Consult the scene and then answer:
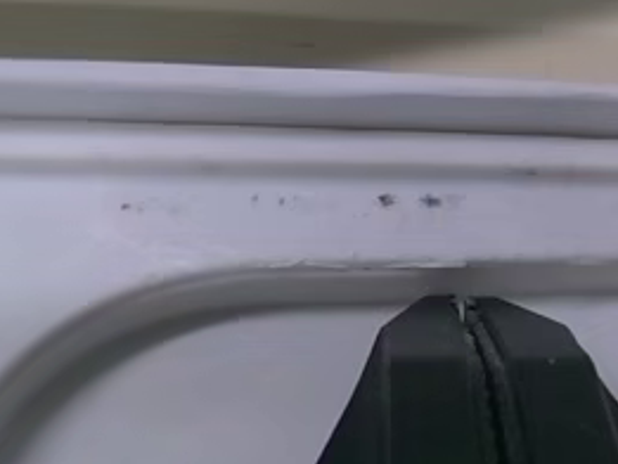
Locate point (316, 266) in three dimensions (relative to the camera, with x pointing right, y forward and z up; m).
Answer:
(0.001, 0.099, -0.004)

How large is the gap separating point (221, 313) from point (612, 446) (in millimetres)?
45

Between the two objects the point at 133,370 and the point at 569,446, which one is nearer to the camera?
the point at 569,446

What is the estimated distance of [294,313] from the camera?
100 millimetres

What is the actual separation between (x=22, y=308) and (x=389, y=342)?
0.04 m

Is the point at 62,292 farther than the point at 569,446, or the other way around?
the point at 62,292

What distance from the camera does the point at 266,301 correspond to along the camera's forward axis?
3.92 inches

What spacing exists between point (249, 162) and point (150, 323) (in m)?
0.02

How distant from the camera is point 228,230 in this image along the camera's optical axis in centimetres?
9.9

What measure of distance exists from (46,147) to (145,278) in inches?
0.70

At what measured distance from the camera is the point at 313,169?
104 millimetres

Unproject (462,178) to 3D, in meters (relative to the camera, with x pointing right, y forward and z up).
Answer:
(0.018, 0.108, 0.006)

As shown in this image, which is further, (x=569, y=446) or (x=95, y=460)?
(x=95, y=460)

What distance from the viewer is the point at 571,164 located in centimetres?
11.0

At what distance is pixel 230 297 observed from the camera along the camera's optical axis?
9.8 cm

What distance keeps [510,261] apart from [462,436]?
0.124ft

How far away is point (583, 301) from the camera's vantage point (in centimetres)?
10.6

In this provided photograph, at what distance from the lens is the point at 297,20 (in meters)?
0.13

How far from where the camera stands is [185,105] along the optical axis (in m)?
0.10

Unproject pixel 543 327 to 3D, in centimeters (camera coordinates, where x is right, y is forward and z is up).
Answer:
(2.1, 8.2, -0.9)

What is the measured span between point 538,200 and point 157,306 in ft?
0.15
